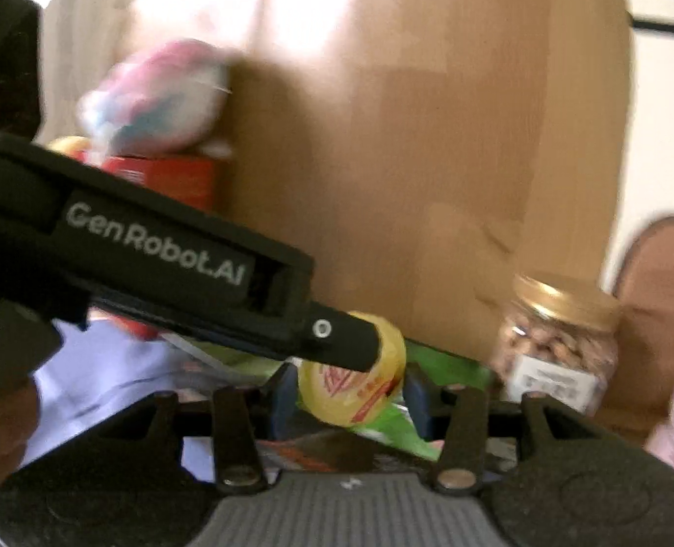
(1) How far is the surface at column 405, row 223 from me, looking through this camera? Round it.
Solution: 13 inches
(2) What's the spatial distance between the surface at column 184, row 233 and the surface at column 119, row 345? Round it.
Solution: 14 inches
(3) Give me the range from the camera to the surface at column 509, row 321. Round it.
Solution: 10 inches
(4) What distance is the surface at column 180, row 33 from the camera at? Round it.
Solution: 16 inches
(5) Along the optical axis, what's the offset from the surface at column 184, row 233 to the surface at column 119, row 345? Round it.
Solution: 10 inches
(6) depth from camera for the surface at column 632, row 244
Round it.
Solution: 10 inches
